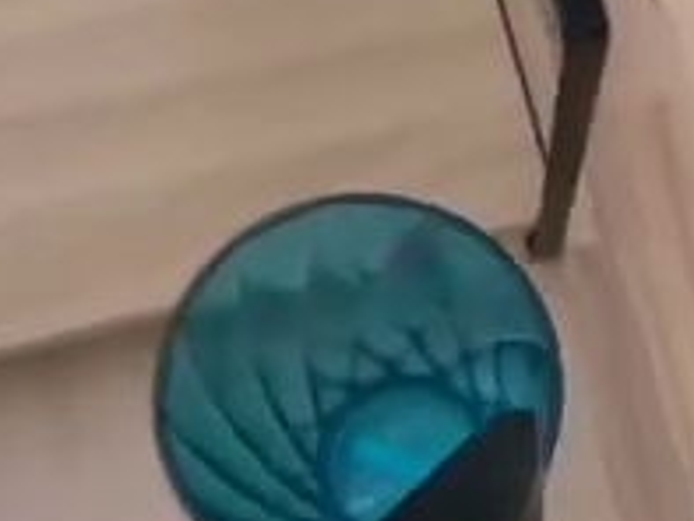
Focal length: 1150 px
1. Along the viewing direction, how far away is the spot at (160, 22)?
419 mm
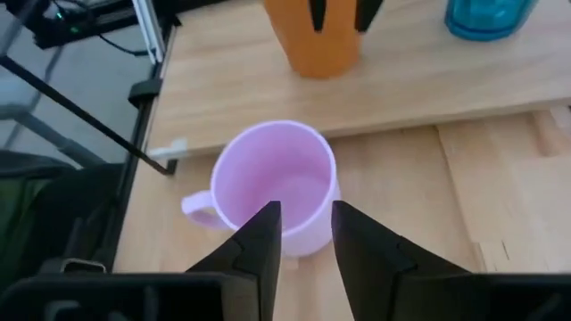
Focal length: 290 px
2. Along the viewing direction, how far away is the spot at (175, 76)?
341 mm
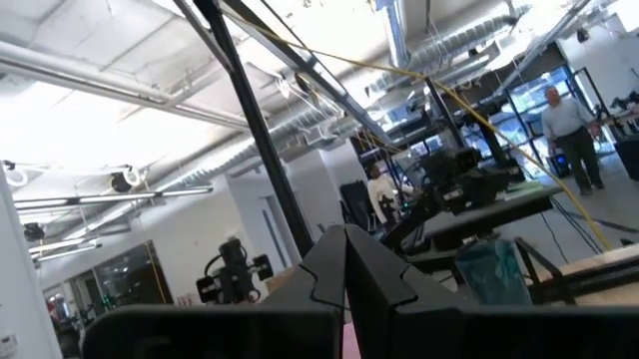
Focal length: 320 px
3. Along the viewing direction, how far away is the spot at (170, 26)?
2575 mm
